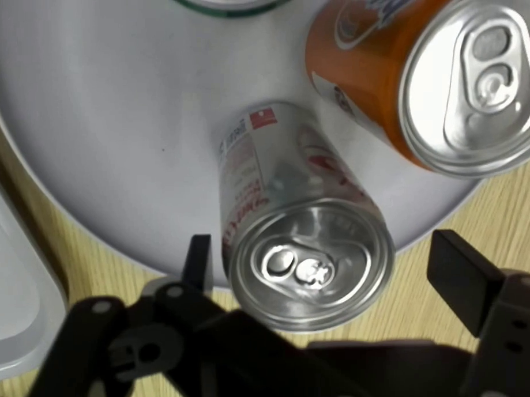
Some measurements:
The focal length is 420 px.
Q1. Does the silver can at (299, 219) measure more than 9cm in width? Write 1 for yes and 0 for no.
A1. 0

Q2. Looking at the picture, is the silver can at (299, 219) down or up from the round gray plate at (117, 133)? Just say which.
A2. down

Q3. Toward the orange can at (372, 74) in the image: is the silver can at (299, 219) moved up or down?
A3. up

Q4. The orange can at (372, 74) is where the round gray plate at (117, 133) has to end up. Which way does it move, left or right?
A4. right

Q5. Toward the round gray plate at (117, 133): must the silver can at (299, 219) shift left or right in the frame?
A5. left

